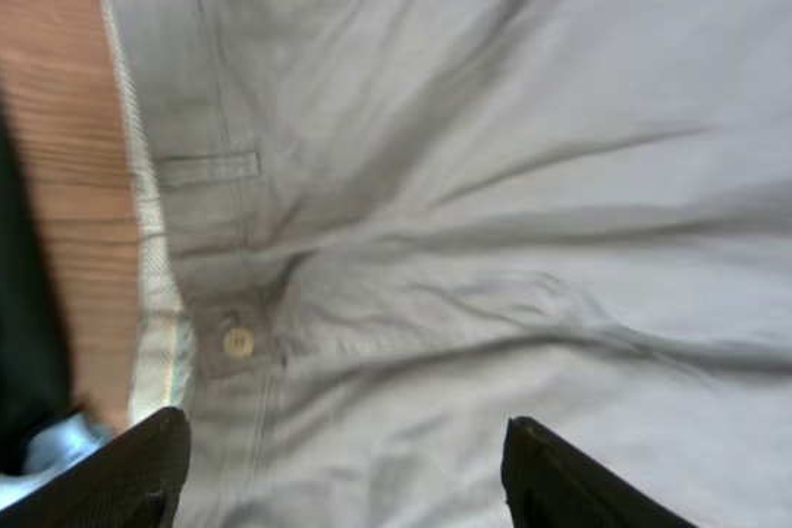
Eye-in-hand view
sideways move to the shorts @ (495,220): 8.0 cm right.
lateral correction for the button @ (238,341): Left.
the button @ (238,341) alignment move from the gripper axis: 6.0 cm left, then 8.0 cm down.
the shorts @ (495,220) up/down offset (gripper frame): 2.0 cm down.
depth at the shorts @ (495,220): 26.0 cm.
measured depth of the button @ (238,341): 26.2 cm.
